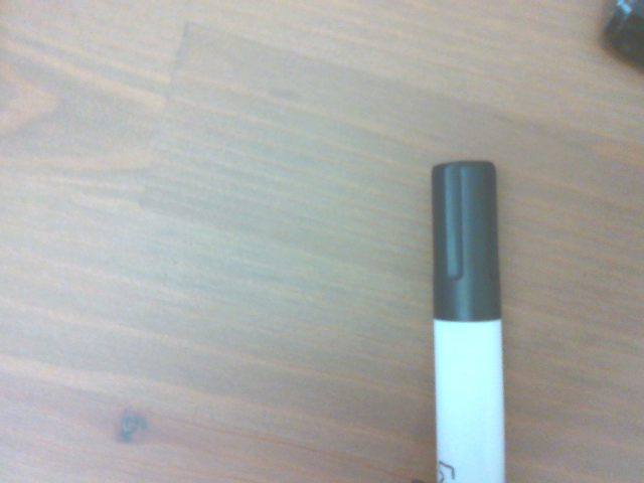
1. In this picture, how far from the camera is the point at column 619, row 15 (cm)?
14.1
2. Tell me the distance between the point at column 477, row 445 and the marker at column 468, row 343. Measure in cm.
2.2
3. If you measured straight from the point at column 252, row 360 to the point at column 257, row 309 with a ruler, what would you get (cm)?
1.3
